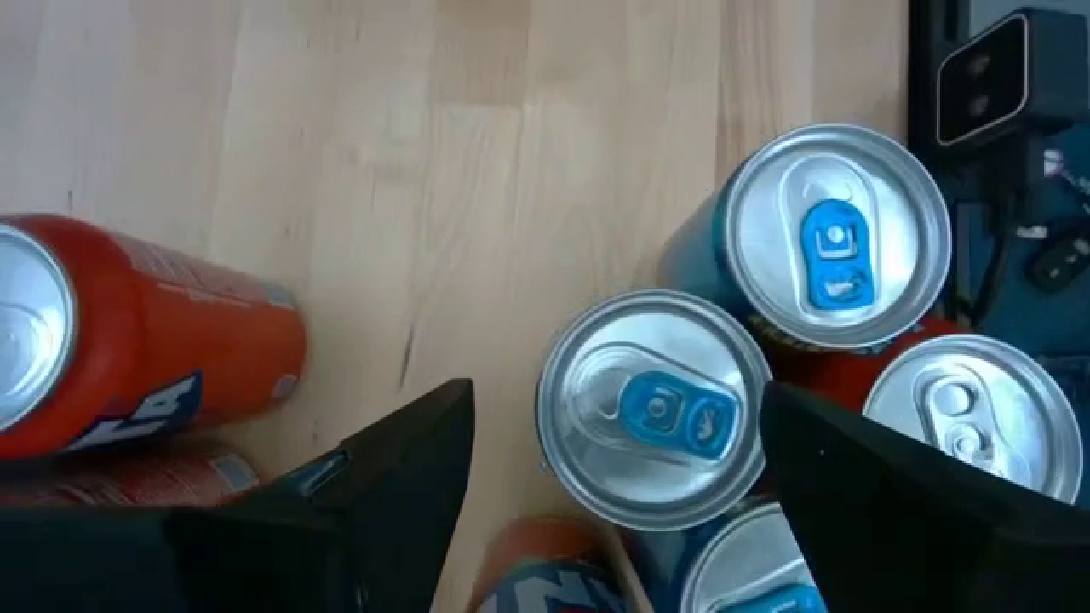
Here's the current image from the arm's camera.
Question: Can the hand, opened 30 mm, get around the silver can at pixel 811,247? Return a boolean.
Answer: False

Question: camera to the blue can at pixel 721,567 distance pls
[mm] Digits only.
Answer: 117

